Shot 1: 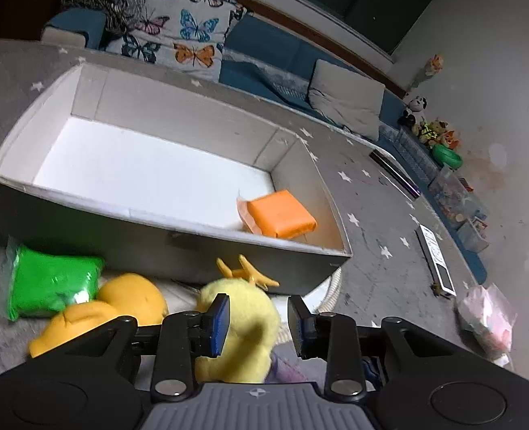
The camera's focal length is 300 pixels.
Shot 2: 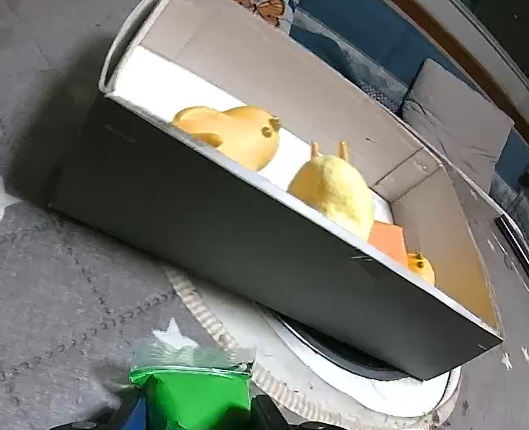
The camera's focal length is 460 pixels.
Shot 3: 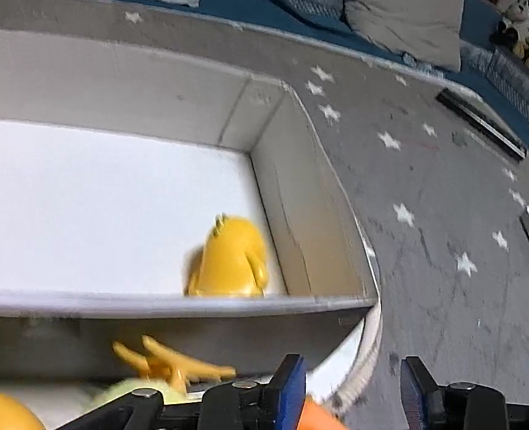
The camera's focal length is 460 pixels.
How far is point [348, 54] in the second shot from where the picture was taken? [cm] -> 188.1
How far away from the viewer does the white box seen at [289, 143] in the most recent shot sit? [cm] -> 31.5
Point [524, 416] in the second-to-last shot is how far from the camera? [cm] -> 38.6
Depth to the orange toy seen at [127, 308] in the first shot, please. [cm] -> 14.9
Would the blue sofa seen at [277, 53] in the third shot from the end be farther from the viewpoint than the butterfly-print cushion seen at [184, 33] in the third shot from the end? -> yes
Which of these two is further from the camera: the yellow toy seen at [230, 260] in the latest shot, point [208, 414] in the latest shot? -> yellow toy seen at [230, 260] in the latest shot
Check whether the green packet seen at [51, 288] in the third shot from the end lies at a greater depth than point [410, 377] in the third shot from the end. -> yes
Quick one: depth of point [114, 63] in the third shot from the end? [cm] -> 43.2
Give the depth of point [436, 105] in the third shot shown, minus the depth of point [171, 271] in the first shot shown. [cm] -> 40.9
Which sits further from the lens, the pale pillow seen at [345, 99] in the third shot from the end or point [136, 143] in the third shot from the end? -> pale pillow seen at [345, 99] in the third shot from the end
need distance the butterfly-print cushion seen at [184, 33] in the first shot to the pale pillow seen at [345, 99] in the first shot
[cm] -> 116.8
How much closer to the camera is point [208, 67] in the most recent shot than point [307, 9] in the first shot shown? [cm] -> 179.2
